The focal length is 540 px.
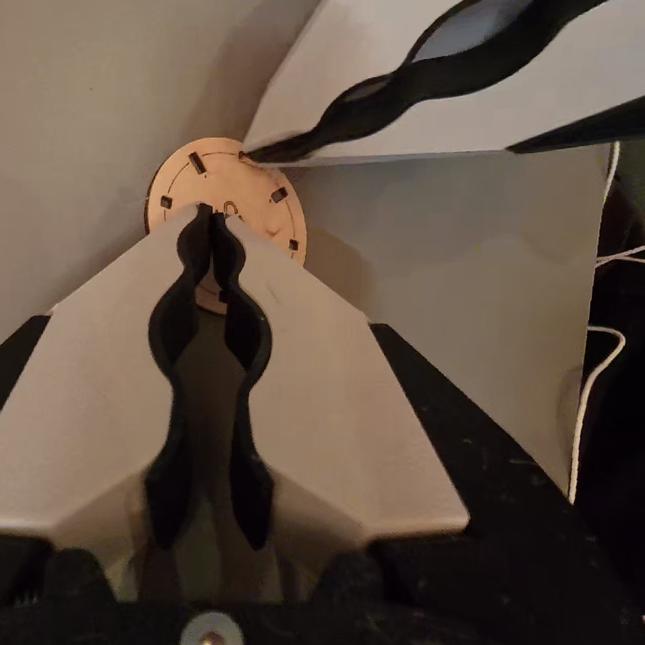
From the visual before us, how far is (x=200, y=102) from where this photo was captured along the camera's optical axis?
15.3 centimetres

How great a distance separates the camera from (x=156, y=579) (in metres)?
0.132

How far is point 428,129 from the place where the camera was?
5.16 inches

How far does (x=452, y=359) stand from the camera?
212 mm

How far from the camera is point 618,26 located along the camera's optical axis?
0.112 m

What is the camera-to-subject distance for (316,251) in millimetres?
176

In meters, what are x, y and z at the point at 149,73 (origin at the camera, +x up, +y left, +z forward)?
(0.071, 0.050, 0.142)

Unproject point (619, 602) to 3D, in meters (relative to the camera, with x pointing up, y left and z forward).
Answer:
(-0.029, -0.030, 0.068)

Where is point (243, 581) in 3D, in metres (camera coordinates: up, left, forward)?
(-0.067, 0.023, 0.148)

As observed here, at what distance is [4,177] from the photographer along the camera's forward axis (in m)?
0.115

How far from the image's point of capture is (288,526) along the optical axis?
74mm

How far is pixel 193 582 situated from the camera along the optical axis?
0.454 feet
